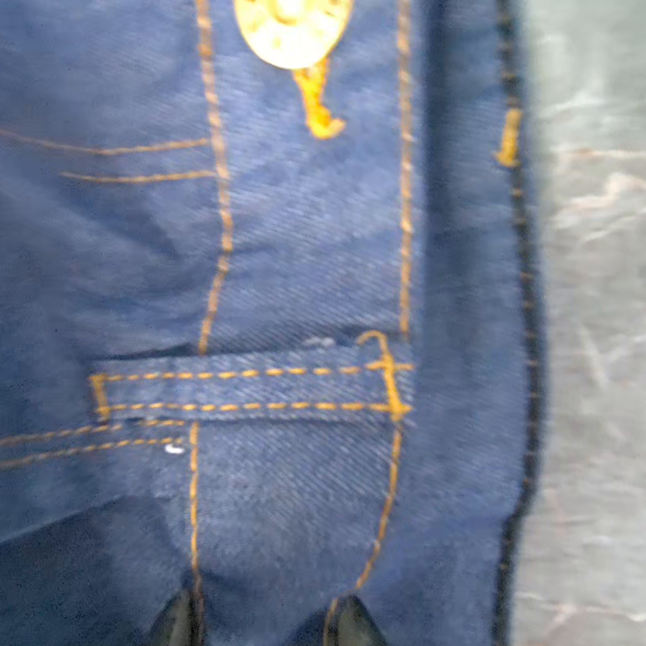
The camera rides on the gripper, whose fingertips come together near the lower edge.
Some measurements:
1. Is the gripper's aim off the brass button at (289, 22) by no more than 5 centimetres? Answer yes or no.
No
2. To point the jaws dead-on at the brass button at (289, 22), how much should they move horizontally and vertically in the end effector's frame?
It's 0.7 centimetres to the right and 10.5 centimetres up in the gripper's frame.
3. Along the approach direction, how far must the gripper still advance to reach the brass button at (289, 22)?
Something like 4.2 centimetres.
